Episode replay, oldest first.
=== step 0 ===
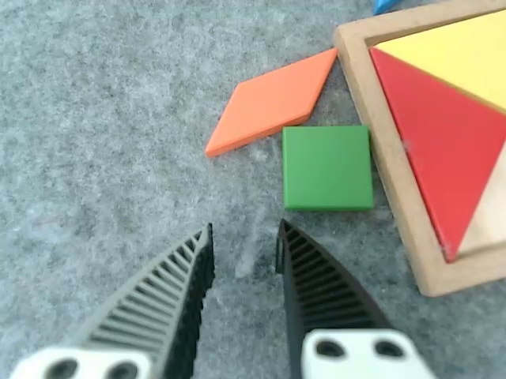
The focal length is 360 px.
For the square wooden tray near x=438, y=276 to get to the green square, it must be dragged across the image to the left.
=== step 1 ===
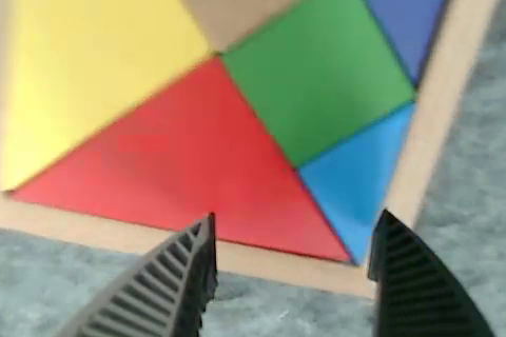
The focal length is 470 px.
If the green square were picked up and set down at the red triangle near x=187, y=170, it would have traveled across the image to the left.
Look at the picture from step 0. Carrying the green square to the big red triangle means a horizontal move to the right in the frame.
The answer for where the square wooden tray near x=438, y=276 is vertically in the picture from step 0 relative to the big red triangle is down.
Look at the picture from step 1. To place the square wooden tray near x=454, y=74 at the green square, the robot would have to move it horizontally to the left in the image.
